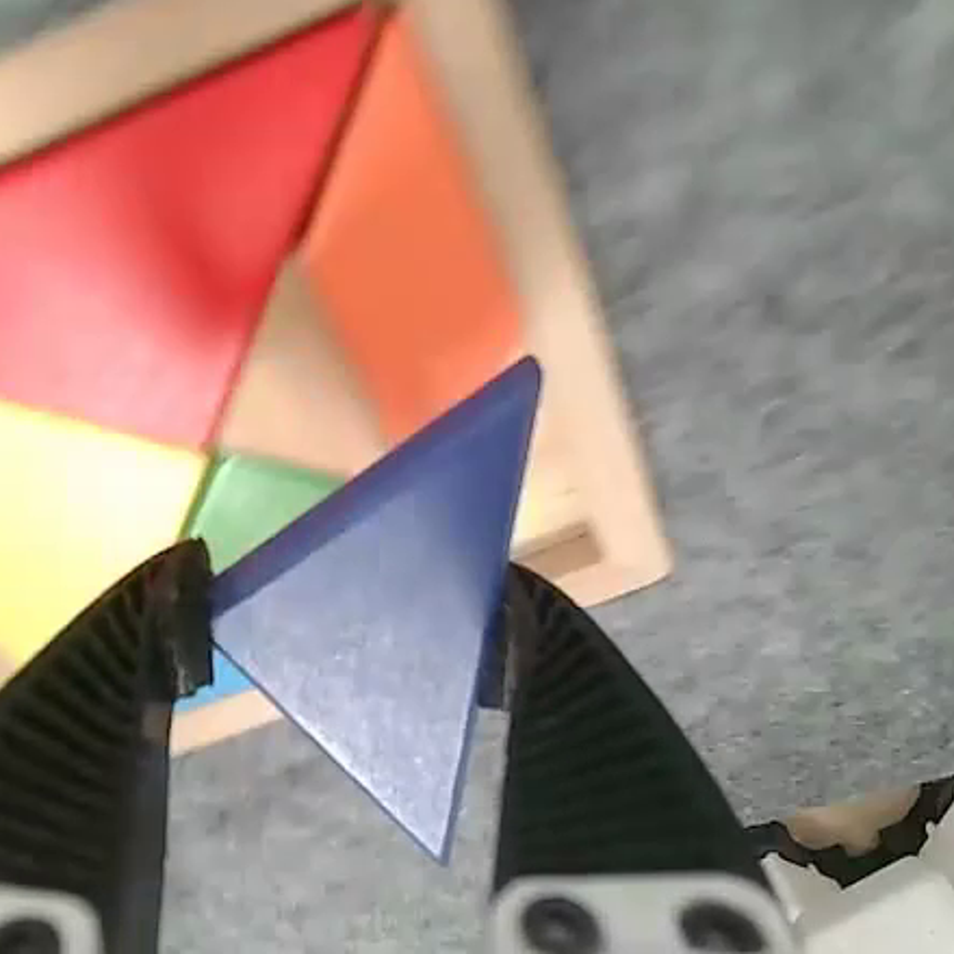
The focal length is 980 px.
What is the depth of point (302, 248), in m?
0.145
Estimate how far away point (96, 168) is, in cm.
13.5
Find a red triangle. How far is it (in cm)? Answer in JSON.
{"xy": [87, 282], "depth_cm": 14.6}
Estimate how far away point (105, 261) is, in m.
0.144
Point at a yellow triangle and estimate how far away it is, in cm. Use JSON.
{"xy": [20, 504], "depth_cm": 16.9}
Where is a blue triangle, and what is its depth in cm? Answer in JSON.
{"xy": [356, 616], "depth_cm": 11.5}
